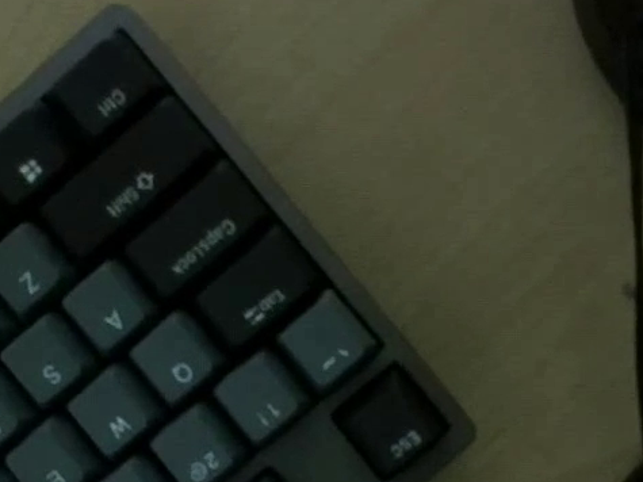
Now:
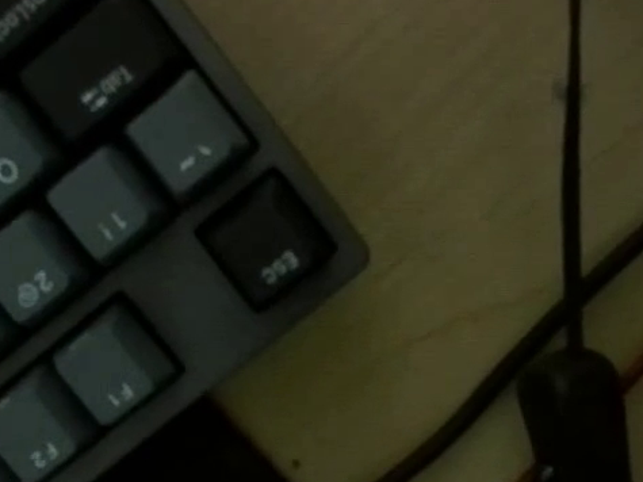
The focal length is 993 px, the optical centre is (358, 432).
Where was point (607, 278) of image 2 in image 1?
out of view
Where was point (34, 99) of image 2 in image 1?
[207, 316]
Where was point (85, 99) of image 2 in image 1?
[247, 315]
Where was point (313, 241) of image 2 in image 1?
[432, 422]
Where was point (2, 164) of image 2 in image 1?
[179, 367]
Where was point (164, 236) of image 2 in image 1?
[306, 420]
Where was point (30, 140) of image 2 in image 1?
[202, 348]
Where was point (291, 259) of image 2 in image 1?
[414, 437]
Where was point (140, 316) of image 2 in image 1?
out of view
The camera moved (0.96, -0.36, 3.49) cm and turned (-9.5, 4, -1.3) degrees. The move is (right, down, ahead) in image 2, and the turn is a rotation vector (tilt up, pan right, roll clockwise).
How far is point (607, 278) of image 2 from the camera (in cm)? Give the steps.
In image 1: out of view, so can't triangulate
Depth: about 21.9 cm
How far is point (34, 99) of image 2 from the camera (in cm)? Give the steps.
In image 1: (207, 316)
Lens distortion: small
Corrected for the turn = (207, 316) rotated by (9.5, -4, 1.3) degrees = (133, 137)
Disparity in x = 133 - 34 = 99 px
Pixels from centre = 133 - 358 = -225 px
Depth = (focal length * move right - pixels from centre * move ahead) / disparity = (993 * 0.96 - (-225) * 3.49) / 99 = (953.28 - (-785.25)) / 99 = 1738.53 / 99 = 17.6 cm
